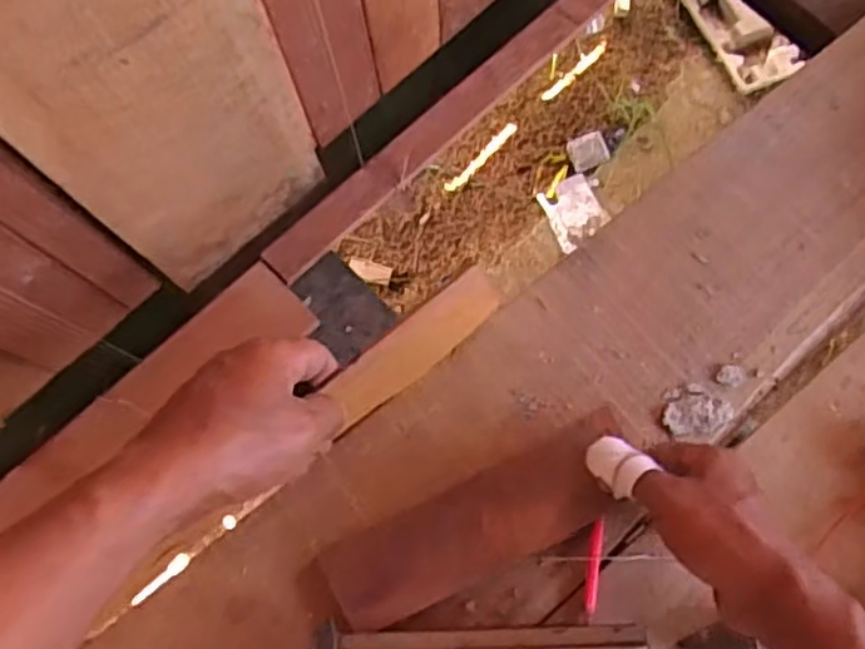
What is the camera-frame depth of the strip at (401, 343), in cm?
47.6
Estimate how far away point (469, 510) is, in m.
0.526
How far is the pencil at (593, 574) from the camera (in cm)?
54.4
